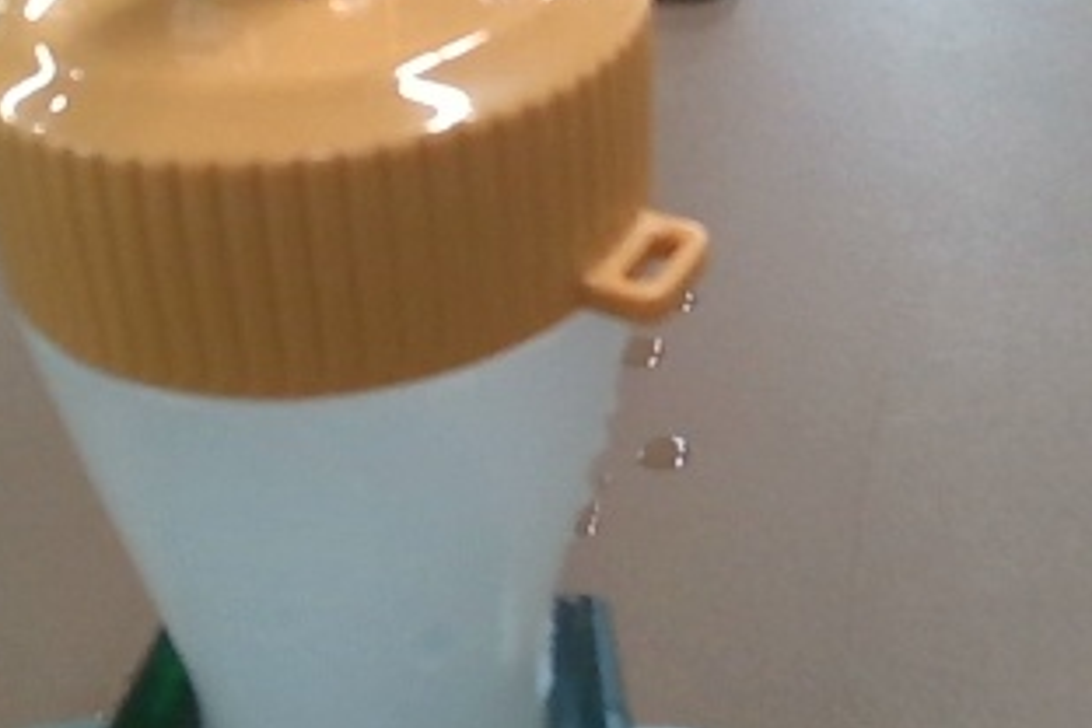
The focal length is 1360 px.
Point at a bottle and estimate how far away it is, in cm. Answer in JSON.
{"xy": [306, 120], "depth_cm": 8.4}
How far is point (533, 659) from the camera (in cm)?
12.3
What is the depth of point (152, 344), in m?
0.089
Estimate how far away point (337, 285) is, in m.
0.086
